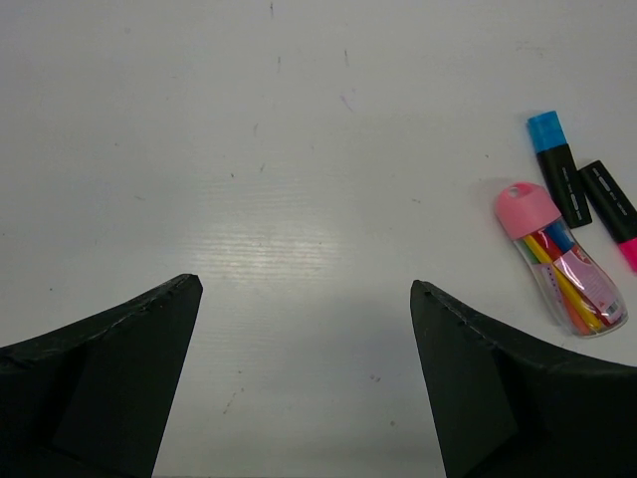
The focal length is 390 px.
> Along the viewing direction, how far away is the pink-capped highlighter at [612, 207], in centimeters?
about 33.4cm
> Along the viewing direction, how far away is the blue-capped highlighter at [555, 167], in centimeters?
about 33.8cm
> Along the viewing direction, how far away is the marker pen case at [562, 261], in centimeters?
about 30.4cm
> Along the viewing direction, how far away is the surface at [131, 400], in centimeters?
about 9.8cm
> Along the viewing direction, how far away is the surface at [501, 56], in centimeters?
about 36.5cm
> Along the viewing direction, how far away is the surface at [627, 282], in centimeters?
about 33.9cm
